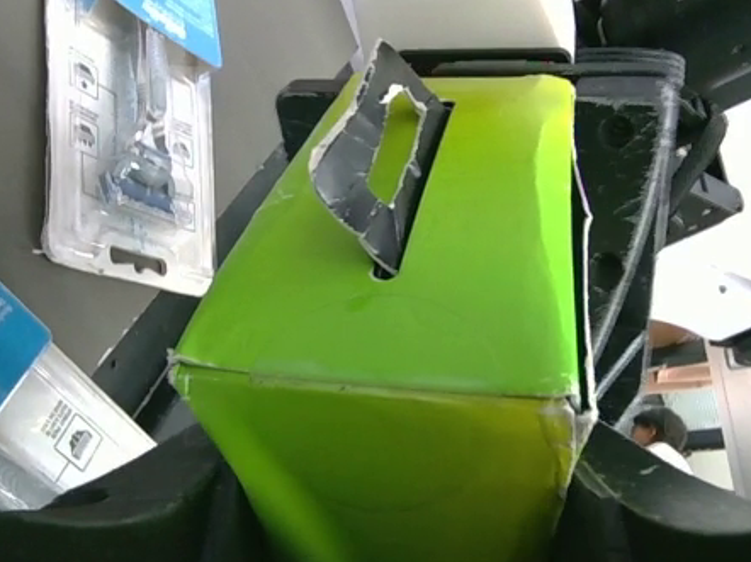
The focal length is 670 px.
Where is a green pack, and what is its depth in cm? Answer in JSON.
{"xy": [396, 425], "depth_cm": 7.6}
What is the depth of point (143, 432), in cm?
27.7
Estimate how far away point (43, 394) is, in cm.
23.6
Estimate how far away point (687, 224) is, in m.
0.304
